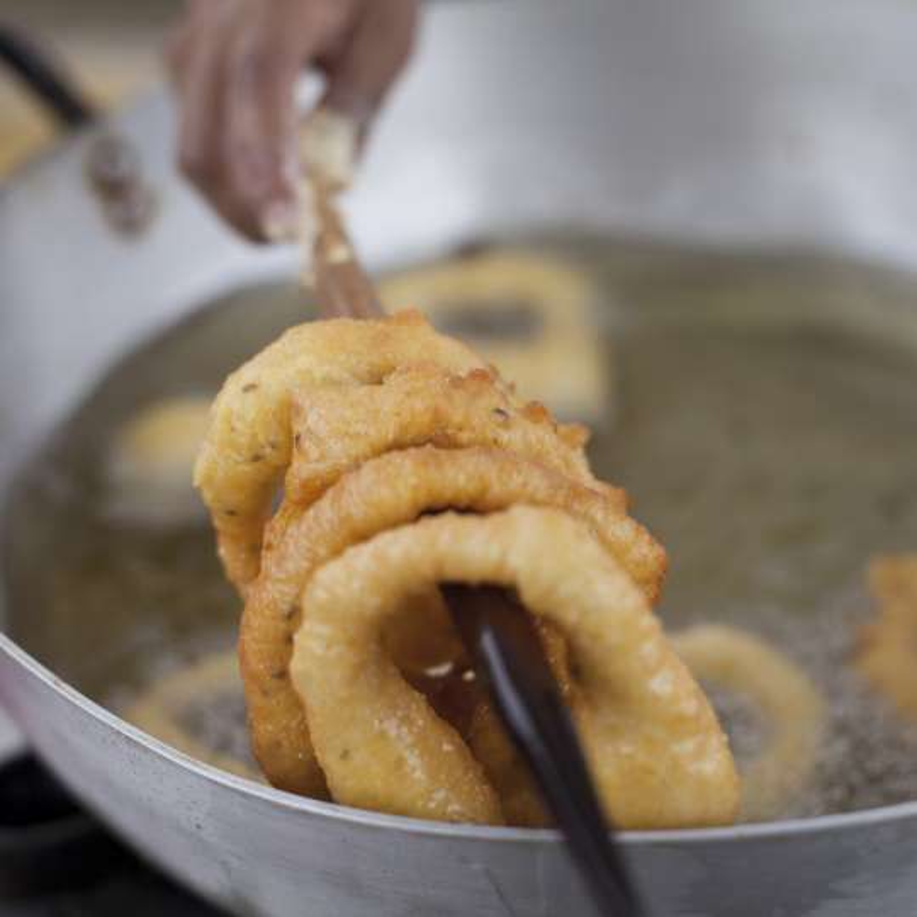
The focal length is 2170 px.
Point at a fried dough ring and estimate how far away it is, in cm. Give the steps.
Pixel: (607, 663)
Edges: (301, 625), (719, 727)
Span in the image = √((719 - 301)² + (727 - 625)²) = 430 px
True span ≈ 8.6 cm
Depth = focal length × true span / span in the image = 2170 × 8.6 / 430 = 43.4 cm
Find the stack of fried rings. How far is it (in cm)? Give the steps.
Pixel: (389, 562)
Edges: (241, 369), (664, 822)
Span in the image = √((664 - 241)² + (822 - 369)²) = 620 px
True span ≈ 12.8 cm
Depth = focal length × true span / span in the image = 2170 × 12.8 / 620 = 44.8 cm
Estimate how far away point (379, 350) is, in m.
0.49
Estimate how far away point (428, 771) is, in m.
0.45
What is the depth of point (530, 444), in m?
0.47
